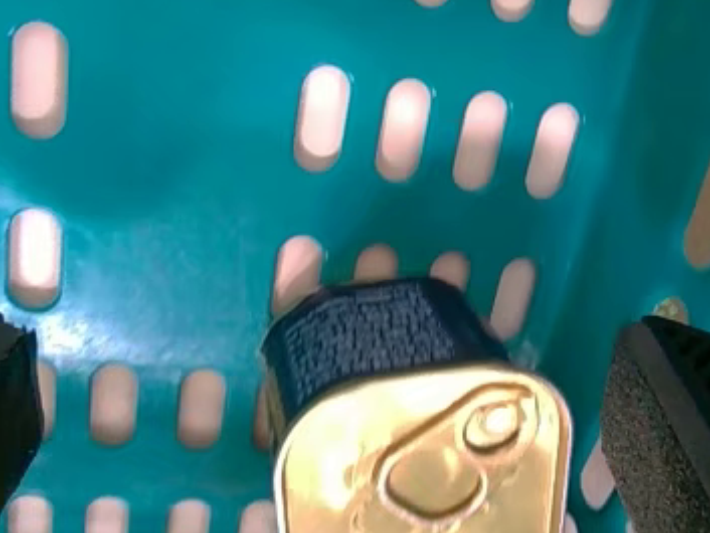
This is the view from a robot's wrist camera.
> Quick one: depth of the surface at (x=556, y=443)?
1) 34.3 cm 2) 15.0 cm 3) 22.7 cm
2
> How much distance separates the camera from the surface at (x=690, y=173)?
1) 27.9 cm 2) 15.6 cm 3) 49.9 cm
2
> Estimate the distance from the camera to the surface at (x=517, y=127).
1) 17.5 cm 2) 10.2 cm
1
